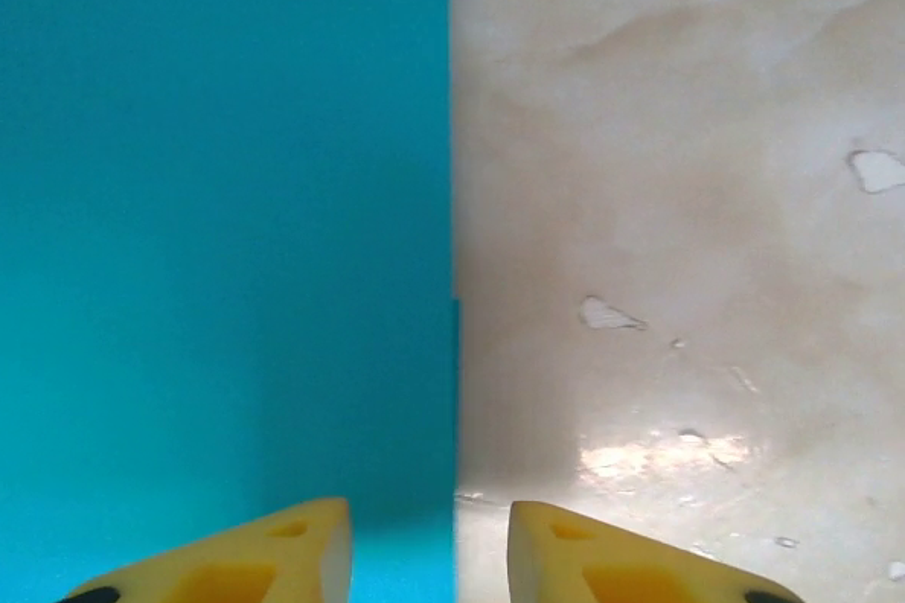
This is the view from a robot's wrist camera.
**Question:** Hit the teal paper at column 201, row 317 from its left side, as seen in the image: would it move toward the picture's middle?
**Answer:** yes

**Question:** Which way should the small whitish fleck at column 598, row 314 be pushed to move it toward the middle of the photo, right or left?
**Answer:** left

